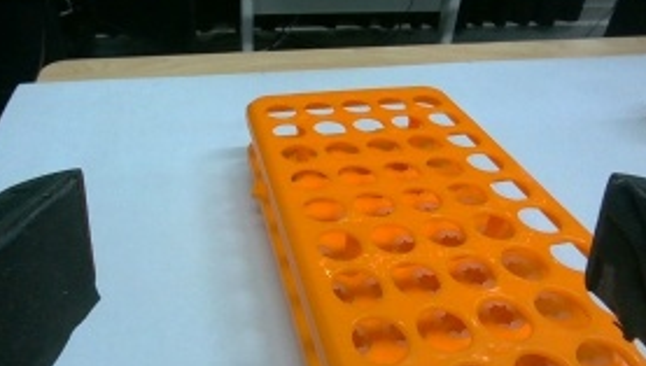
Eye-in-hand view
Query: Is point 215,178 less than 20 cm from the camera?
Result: no
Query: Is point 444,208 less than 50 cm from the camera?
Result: yes
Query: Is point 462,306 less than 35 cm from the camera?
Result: yes
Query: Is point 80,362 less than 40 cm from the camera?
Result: yes
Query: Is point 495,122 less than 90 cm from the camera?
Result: yes
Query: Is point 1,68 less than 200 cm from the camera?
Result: yes
